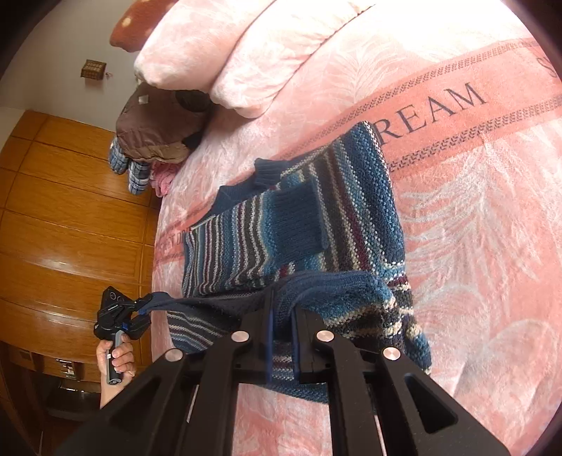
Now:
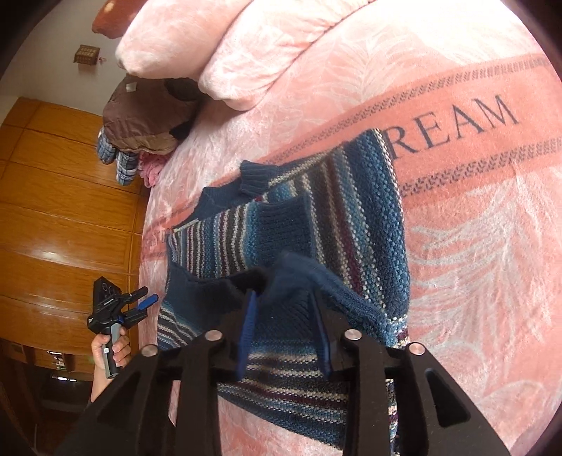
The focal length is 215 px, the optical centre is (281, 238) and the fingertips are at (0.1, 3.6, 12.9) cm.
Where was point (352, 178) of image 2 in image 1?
[348, 159]
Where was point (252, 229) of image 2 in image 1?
[267, 213]
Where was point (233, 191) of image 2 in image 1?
[248, 186]
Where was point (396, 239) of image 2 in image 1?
[386, 199]
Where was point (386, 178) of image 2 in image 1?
[375, 156]
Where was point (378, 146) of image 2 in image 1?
[367, 133]
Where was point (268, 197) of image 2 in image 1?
[280, 185]
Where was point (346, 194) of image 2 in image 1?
[345, 172]
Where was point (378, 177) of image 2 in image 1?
[368, 156]
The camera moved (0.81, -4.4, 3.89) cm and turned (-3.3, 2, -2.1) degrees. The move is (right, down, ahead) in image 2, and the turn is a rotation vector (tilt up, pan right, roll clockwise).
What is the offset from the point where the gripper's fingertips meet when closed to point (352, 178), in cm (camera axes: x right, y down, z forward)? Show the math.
In image 1: (348, 159)
Lens distortion: too large to triangulate
Depth by eye ≈ 17.7 cm
Right of the camera ≈ 6.3 cm
Down from the camera ≈ -5.3 cm
From the fingertips = (right, down, depth) - fingertips = (6.3, -5.3, 17.7) - (0.1, 3.6, 12.9) = (6.2, -8.9, 4.8) cm
Is that point where the fingertips would close? no
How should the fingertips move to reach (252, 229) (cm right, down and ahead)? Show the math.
In image 1: (267, 213)
Lens distortion: small
Corrected for the turn = (267, 213) rotated by (3.3, -2, 2.1) degrees = (260, 200)
Shift in y = 200 - 229 = -29 px
Pixels from centre = 200 - 238 = -38 px
Depth = (focal length * move down - pixels from centre * move ahead) / shift = (215 * (-4.4) - (-38) * 3.89) / (-29) = (-946 - (-147.82)) / (-29) = -798.18 / (-29) = 27.5 cm
Right of the camera = (x - centre x) * depth / focal length = (252 - 281) * 27.5 / 215 = -3.7 cm
Down from the camera = (y - centre y) * depth / focal length = (229 - 238) * 27.5 / 215 = -1.2 cm
From the fingertips = (right, down, depth) - fingertips = (-3.7, -1.2, 27.5) - (0.1, 3.6, 12.9) = (-3.8, -4.8, 14.6) cm
Is that point where the fingertips would close? no
